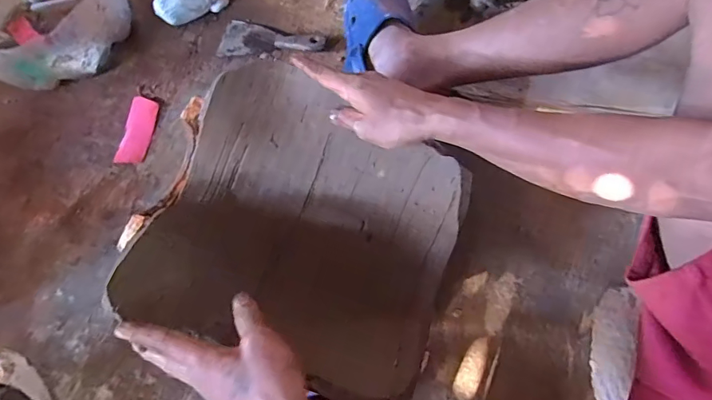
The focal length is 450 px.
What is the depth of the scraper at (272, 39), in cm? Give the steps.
Opposite edges: (221, 38), (327, 38)
True size ≈ 17.5 cm
Size in the image = 327 − 221 = 106 px
Distance = focal length × true size / size in the image = 450 × 17.5 / 106 = 74.3 cm
